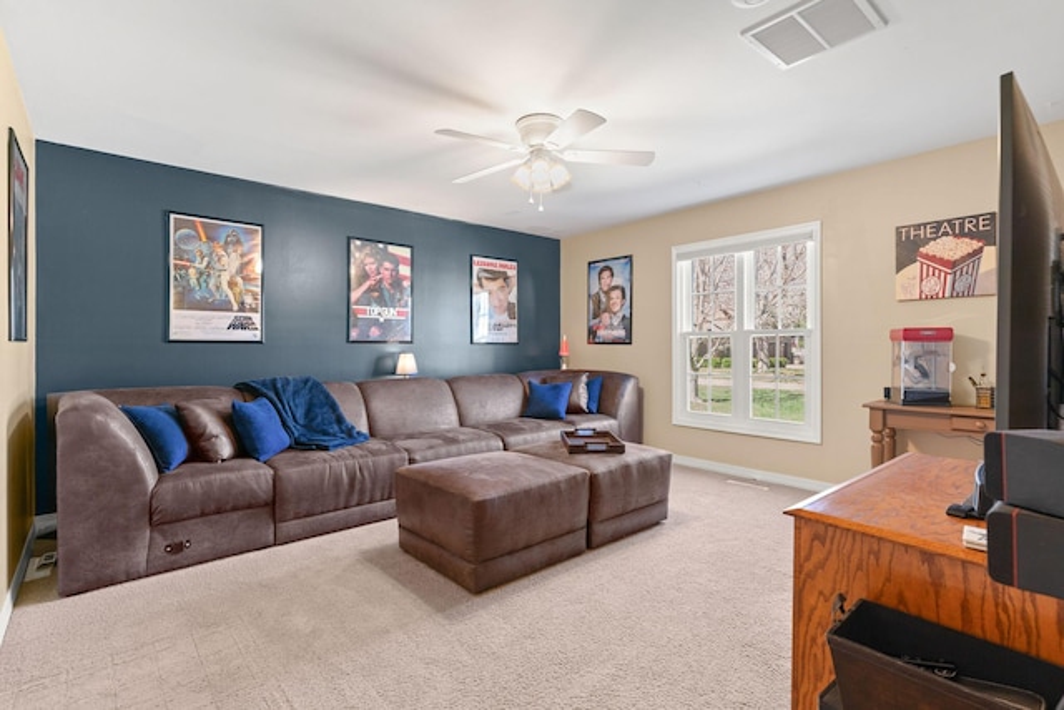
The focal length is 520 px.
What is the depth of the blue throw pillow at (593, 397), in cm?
543.8
